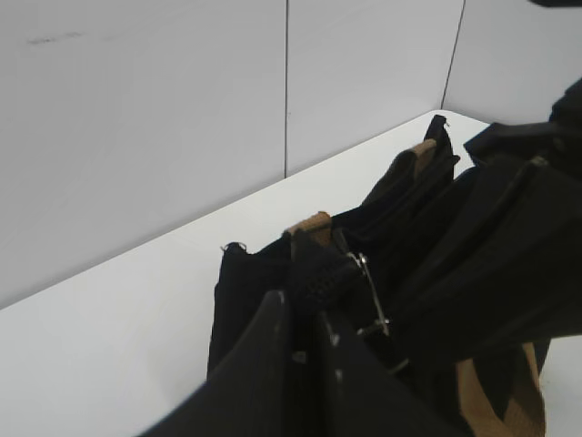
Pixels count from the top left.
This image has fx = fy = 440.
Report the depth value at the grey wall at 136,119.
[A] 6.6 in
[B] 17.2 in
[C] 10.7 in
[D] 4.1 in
B
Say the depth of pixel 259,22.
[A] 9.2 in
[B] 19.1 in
B
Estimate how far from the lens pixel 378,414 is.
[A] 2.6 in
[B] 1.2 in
A
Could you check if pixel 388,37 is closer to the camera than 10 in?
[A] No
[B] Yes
A
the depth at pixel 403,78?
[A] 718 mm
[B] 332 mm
A
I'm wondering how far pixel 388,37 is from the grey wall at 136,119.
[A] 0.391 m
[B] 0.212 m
A
